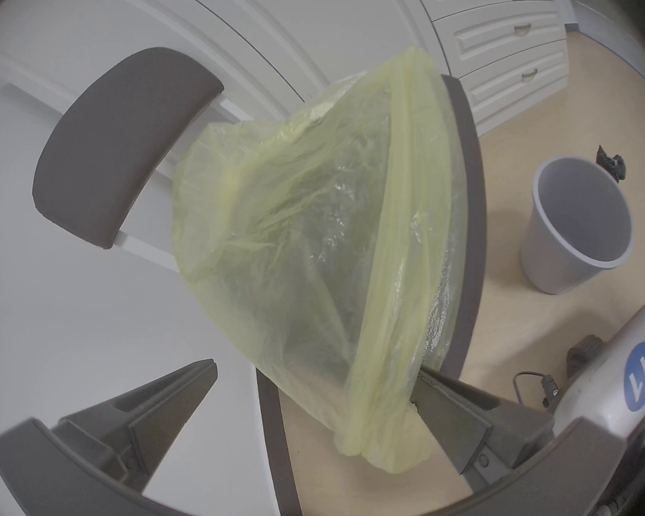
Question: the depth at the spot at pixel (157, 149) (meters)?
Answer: About 0.238 meters.

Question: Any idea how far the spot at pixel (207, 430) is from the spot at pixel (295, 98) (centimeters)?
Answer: About 87.0 centimeters.

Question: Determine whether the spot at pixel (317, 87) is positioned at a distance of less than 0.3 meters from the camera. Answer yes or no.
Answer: No.

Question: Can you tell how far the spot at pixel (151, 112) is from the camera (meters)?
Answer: About 0.215 meters.

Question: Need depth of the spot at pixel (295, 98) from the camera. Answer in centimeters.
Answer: About 39.7 centimeters.

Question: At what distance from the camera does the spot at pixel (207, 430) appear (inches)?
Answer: About 14.6 inches.

